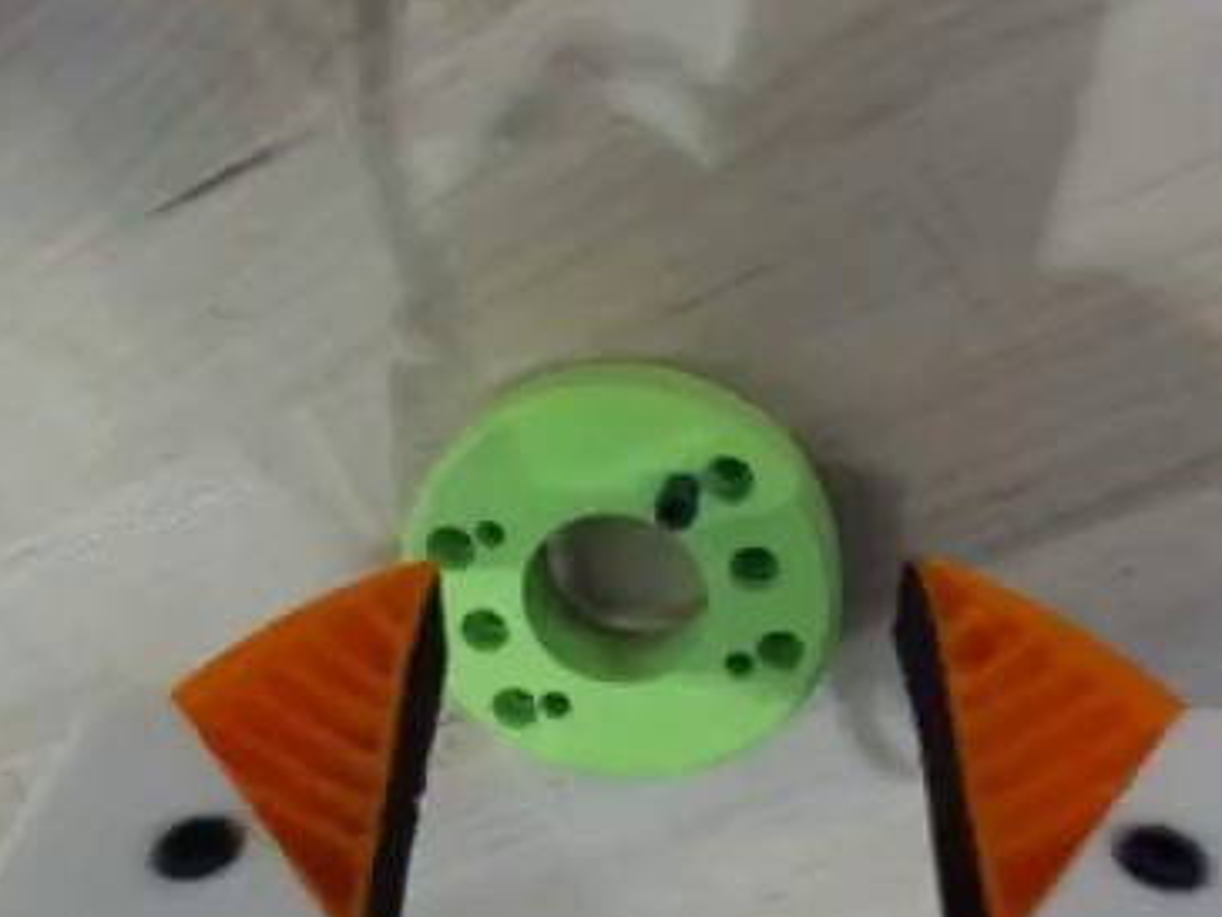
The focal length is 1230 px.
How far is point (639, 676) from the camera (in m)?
0.26
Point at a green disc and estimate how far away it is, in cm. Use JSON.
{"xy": [622, 532], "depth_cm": 25.9}
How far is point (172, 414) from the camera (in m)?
0.26
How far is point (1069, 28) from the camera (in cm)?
21.2
